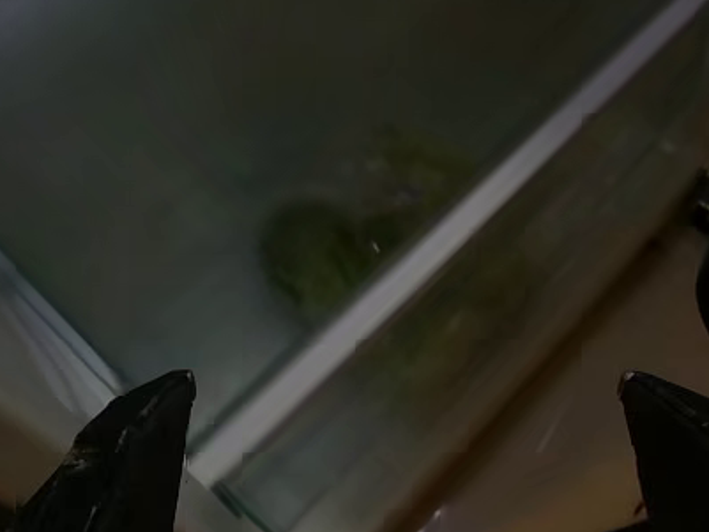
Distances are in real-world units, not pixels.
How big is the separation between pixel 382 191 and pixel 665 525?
1.050 feet

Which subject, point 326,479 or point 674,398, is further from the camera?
point 326,479

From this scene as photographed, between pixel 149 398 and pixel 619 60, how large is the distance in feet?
1.087

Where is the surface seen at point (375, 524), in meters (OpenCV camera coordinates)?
(0.016, 0.188, 0.512)

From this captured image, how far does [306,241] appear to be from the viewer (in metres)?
0.384

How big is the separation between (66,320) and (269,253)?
10.4 centimetres

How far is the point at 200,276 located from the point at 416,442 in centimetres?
23.1

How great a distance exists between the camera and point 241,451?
0.268 meters

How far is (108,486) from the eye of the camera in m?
0.076

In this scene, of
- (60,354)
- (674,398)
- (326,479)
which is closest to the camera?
(674,398)

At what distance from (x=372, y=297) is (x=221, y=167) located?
137 millimetres

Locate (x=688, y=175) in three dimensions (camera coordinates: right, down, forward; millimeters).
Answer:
(305, -82, 655)

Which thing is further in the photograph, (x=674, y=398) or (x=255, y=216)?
(x=255, y=216)

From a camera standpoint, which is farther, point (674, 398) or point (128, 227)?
point (128, 227)

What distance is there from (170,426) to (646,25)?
0.365 m

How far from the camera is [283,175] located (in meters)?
0.396

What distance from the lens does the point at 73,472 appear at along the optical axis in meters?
0.079

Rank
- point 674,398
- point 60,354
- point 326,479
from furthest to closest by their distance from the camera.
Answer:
point 326,479, point 60,354, point 674,398

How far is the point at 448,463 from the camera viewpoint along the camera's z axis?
0.588 metres

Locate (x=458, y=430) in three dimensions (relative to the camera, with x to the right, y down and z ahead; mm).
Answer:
(79, 125, 538)

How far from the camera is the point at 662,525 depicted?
0.095 m

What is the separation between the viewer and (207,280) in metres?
0.361

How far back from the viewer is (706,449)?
82 millimetres
